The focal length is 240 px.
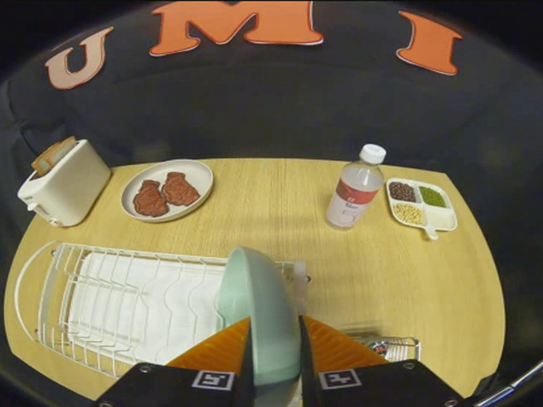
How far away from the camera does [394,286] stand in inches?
13.39

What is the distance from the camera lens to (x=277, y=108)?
488 millimetres

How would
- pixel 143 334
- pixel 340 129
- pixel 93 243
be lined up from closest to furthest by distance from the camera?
pixel 143 334, pixel 93 243, pixel 340 129

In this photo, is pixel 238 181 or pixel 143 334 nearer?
pixel 143 334

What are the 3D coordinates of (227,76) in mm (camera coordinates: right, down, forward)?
(-85, -274, 427)

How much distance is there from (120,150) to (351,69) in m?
0.615

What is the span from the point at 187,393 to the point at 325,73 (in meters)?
0.511

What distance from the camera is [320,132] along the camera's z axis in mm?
528

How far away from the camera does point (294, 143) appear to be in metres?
0.556

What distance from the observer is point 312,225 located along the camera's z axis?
42.0cm

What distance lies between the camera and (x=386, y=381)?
57 mm

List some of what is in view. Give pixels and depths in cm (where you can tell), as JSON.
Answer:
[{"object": "plate", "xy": [263, 308]}, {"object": "dish rack", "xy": [115, 308], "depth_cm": 30.0}]

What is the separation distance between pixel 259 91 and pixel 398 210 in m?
0.379

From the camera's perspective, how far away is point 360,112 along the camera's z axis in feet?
1.557

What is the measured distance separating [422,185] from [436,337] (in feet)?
1.208

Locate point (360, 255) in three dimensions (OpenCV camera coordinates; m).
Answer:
(0.155, 0.085, 0.380)

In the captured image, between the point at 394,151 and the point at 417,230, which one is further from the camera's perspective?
the point at 394,151

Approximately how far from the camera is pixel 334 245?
39.3 cm
